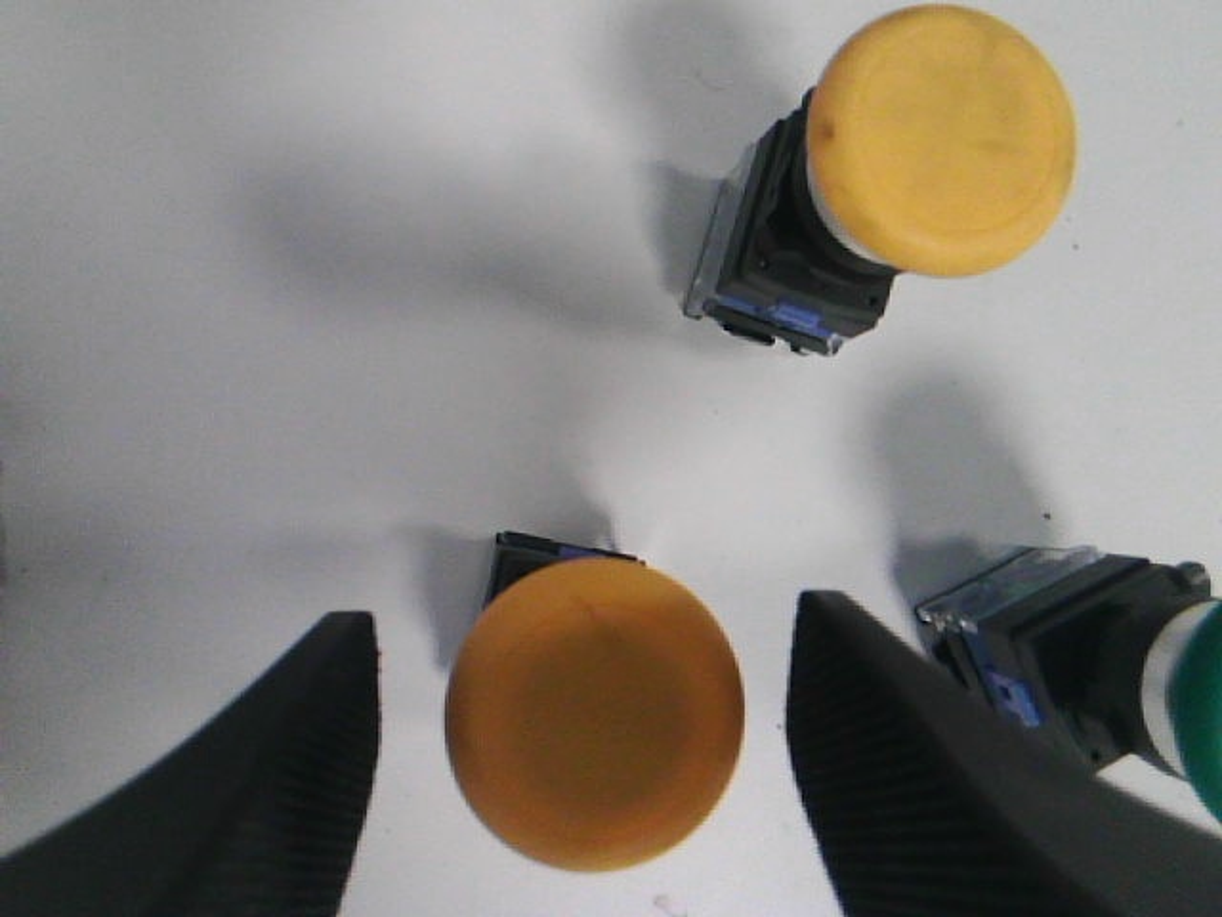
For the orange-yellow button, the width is 40 mm.
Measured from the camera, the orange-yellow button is 120 mm away.
